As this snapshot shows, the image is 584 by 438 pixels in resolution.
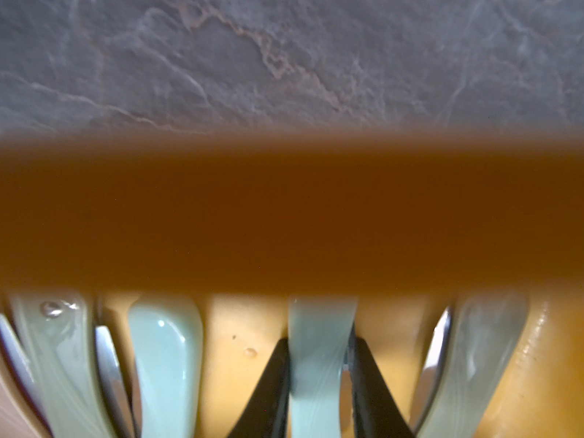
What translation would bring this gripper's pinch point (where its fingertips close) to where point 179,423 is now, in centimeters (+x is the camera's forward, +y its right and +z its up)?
(0.6, -5.4, -2.5)

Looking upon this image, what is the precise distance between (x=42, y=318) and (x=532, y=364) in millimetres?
175

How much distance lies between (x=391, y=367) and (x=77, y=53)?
13.3 cm

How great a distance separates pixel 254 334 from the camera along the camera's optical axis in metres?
0.094

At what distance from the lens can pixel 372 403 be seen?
0.064m

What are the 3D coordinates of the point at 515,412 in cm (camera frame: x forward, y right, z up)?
(9.3, 9.2, -7.4)

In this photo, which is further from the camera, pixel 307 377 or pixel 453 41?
pixel 307 377

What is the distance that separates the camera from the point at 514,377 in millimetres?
87

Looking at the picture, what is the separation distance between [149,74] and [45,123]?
3.4cm

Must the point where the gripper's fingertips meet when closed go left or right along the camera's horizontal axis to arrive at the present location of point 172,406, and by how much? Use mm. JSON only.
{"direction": "left", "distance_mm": 55}

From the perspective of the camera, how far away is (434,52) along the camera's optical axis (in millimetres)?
60

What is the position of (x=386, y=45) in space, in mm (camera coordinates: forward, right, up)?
(61, 25, 42)

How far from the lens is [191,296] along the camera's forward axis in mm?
91

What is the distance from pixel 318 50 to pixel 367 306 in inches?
2.93

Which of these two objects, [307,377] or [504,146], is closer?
[504,146]

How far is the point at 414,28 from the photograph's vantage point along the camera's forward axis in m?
0.059

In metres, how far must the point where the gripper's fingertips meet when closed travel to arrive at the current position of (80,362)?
0.085

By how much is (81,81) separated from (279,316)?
0.087 meters

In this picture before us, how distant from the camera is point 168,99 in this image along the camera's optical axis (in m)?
0.071

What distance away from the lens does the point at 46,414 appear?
10.4cm

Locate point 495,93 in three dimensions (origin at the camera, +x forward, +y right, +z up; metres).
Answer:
(0.061, 0.056, 0.032)

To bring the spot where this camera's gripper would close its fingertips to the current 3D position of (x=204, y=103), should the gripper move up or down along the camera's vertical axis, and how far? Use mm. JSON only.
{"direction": "up", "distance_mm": 78}

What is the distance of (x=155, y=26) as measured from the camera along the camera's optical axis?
0.065 m

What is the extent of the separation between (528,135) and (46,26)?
0.132 meters

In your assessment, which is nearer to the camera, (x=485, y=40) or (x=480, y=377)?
(x=485, y=40)
